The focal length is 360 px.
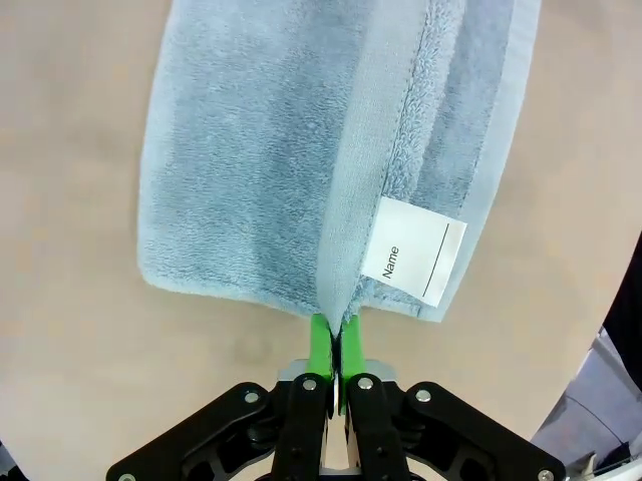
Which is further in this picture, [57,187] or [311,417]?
[57,187]

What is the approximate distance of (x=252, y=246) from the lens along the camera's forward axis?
0.174 metres

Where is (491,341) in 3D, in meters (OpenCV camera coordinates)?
(0.114, 0.063, 0.223)

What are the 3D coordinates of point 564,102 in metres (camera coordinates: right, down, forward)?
(0.138, -0.082, 0.164)

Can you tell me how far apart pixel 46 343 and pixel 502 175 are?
32.6cm

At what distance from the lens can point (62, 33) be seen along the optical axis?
5.35 inches

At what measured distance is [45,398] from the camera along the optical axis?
235 millimetres

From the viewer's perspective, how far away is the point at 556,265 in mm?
203

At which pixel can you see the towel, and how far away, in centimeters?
(262, 170), 16.4 centimeters

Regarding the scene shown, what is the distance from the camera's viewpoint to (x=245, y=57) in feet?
0.500

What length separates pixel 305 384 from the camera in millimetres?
104

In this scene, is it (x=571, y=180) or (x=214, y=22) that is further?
(x=571, y=180)

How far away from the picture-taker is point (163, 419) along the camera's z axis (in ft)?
0.788

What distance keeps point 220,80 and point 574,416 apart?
2.362m

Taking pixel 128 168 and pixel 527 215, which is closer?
pixel 128 168

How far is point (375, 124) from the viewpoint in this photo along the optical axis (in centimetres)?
14.7

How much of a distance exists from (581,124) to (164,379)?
31.4 centimetres

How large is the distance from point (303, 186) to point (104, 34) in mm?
134
